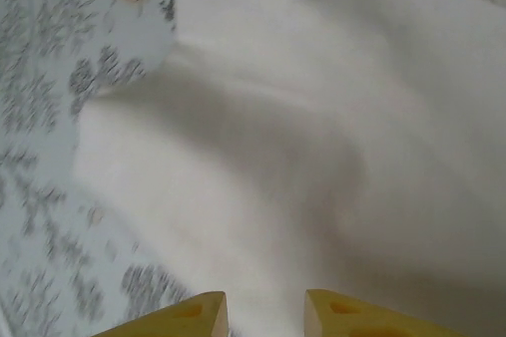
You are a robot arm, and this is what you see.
The gap from the gripper tips to the cloth at column 352, row 128 is around 63 mm.
